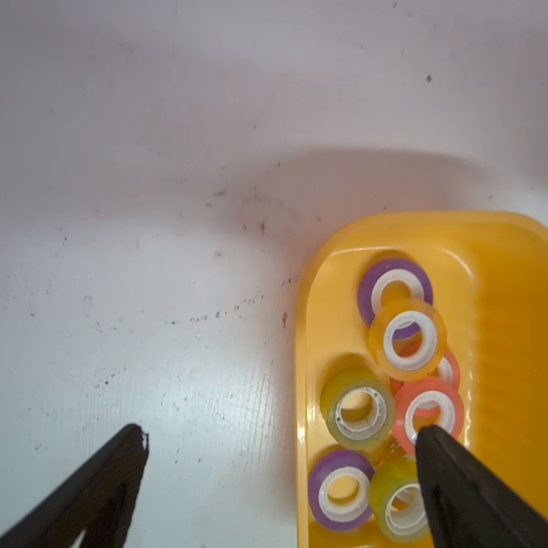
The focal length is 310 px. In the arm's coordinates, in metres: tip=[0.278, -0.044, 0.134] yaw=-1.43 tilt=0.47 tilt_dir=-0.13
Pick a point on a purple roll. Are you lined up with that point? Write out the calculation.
Purple roll: at (343, 516)
Spot straight below the gripper: (255, 342)
Gap right in the picture ≈ 0.065 m
Gap up in the picture ≈ -0.125 m
Picture right, in the arm's axes = (cos(yaw), sin(yaw)) = (cos(-1.43), sin(-1.43)) = (0.140, -0.990)
Picture up, in the arm's axes = (-sin(yaw), cos(yaw)) = (0.990, 0.140)
Move = gap right × picture right + gap up × picture up = 0.065 × (0.140, -0.990) + (-0.125) × (0.990, 0.140) = (-0.115, -0.082) m
New position = tip + move = (0.278, -0.044) + (-0.115, -0.082) = (0.163, -0.126) m
Length of the move = √((-0.115)² + (-0.082)²) = 0.141 m
Lined up (within 0.02 m)? 0.141 ≥ 0.02, so no
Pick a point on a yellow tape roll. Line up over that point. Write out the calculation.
Yellow tape roll: at (361, 434)
Spot straight below the gripper: (255, 342)
Gap right in the picture ≈ 0.074 m
Gap up in the picture ≈ -0.062 m
Picture right, in the arm's axes = (cos(yaw), sin(yaw)) = (cos(-1.43), sin(-1.43)) = (0.140, -0.990)
Picture up, in the arm's axes = (-sin(yaw), cos(yaw)) = (0.990, 0.140)
Move = gap right × picture right + gap up × picture up = 0.074 × (0.140, -0.990) + (-0.062) × (0.990, 0.140) = (-0.051, -0.082) m
New position = tip + move = (0.278, -0.044) + (-0.051, -0.082) = (0.227, -0.126) m
Length of the move = √((-0.051)² + (-0.082)²) = 0.097 m
Lined up before moving (within 0.02 m)? 0.097 ≥ 0.02, so no
